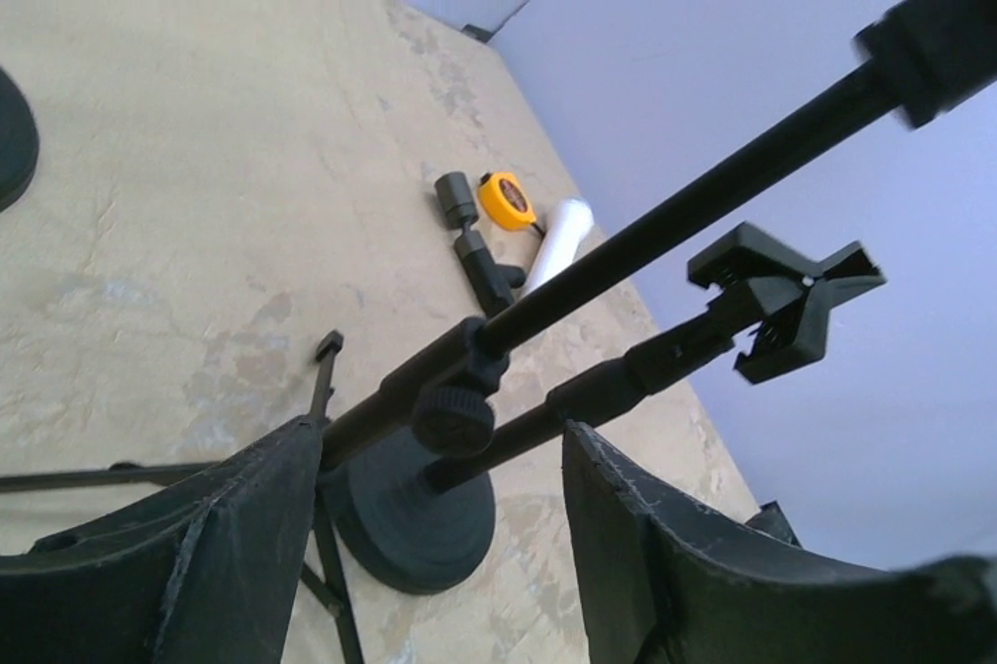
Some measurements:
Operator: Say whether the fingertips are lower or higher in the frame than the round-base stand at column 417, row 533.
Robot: higher
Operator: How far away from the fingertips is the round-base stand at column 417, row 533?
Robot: 6.8in
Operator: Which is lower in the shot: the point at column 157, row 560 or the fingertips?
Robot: the point at column 157, row 560
